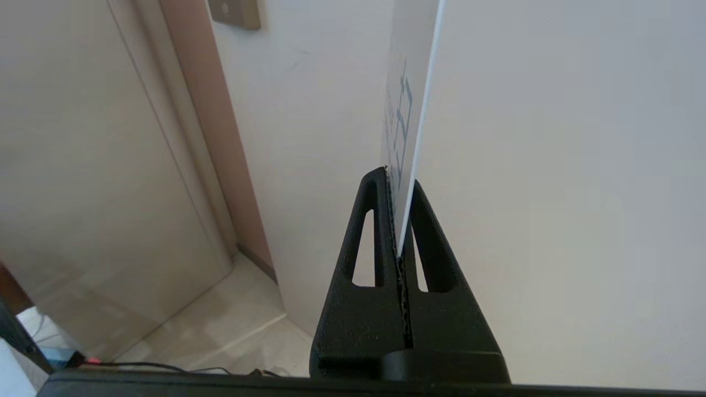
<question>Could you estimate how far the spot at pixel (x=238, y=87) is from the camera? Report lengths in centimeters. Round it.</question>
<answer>Roughly 56 centimeters.</answer>
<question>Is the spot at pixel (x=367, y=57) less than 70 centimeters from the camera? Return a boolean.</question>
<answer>True</answer>
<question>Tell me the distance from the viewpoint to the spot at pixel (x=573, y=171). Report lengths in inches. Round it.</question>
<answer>Roughly 12 inches.</answer>
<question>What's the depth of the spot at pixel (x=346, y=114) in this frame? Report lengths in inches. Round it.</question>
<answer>Roughly 18 inches.</answer>
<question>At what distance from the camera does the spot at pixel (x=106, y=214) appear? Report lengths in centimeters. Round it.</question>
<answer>Roughly 81 centimeters.</answer>
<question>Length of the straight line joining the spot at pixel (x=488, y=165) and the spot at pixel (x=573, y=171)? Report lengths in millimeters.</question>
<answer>Roughly 76 millimeters.</answer>
